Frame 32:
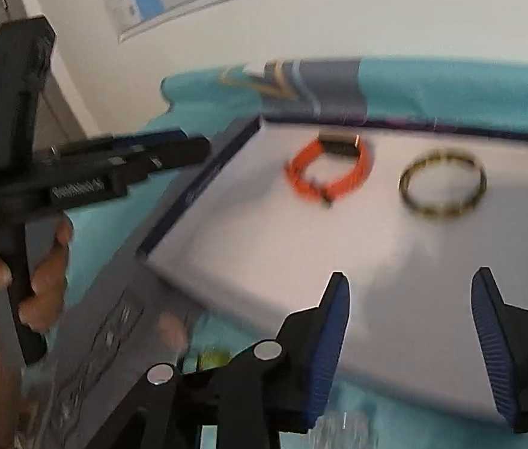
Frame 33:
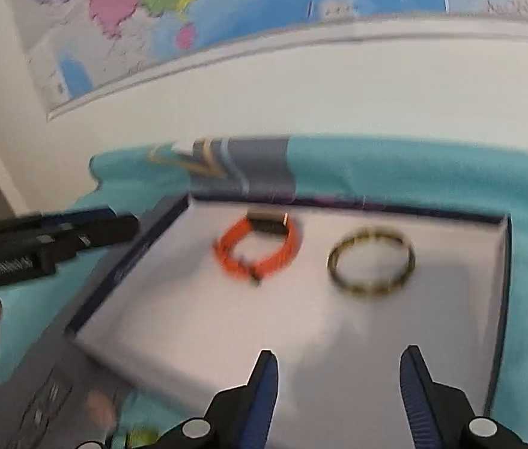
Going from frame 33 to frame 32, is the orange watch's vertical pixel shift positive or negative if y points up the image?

Positive.

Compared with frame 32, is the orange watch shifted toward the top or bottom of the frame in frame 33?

Bottom.

